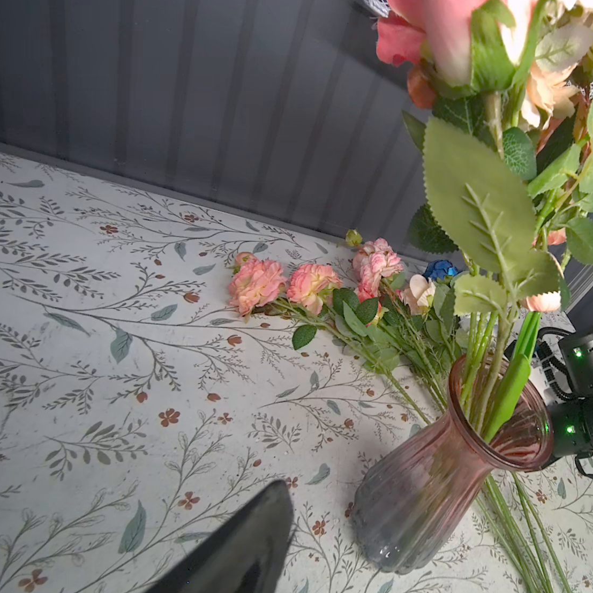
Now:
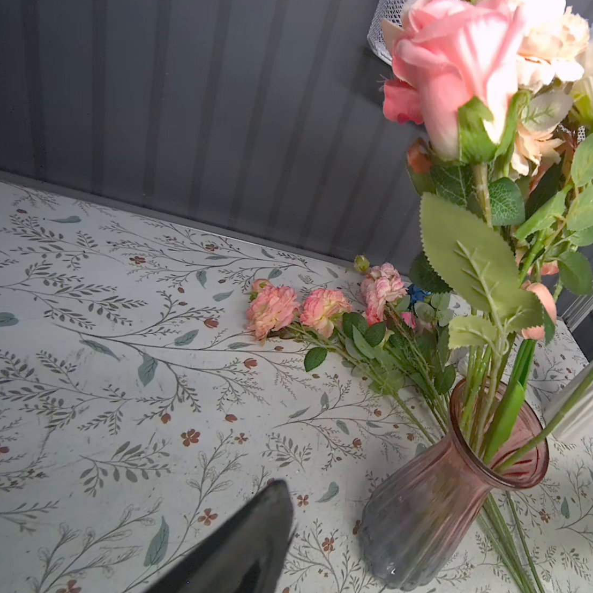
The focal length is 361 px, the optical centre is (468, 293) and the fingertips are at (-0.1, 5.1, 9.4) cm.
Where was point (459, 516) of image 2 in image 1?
[457, 498]
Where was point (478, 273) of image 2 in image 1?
[488, 226]
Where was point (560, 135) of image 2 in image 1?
[575, 83]
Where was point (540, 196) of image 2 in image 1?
[550, 154]
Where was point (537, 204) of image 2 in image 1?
[548, 160]
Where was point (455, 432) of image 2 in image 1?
[456, 410]
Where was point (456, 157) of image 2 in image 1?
[466, 82]
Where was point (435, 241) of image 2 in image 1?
[440, 185]
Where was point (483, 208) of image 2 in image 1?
[496, 146]
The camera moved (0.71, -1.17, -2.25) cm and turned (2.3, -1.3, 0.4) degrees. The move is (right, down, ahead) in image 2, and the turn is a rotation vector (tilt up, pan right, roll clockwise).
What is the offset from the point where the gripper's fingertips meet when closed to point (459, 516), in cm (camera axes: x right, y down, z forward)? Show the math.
Match in image 1: (457, 498)
Lens distortion: small
Corrected for the turn = (457, 498) rotated by (-2.3, 1.3, -0.4) degrees = (467, 518)
Shift in x = 467 − 459 = 8 px, too small to triangulate
Estimated depth ≈ 31.6 cm
Right of the camera ≈ -0.8 cm
Down from the camera ≈ 18.3 cm
From the fingertips = (right, down, depth) − fingertips = (-0.8, 18.3, 31.6) − (-0.1, 5.1, 9.4) = (-0.7, 13.2, 22.2) cm
Between the fingers? no
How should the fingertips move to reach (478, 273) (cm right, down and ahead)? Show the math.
Match in image 1: (488, 226)
Lens distortion: small
Corrected for the turn = (488, 226) rotated by (-2.3, 1.3, -0.4) degrees = (496, 241)
Shift in y = 241 − 273 = -32 px
Pixels from centre = 241 − 293 = -52 px
Depth = (focal length × move down − pixels from centre × move ahead) / shift = (361 × (-1.17) − (-52) × (-2.25)) / (-32) = (-422.37 − 117) / (-32) = -539.37 / (-32) = 16.9 cm
Right of the camera = (x − centre x) × depth / focal length = (478 − 468) × 16.9 / 361 = 0.5 cm
Down from the camera = (y − centre y) × depth / focal length = (273 − 293) × 16.9 / 361 = -0.9 cm
From the fingertips = (right, down, depth) − fingertips = (0.5, -0.9, 16.9) − (-0.1, 5.1, 9.4) = (0.6, -6.0, 7.5) cm
Between the fingers? no
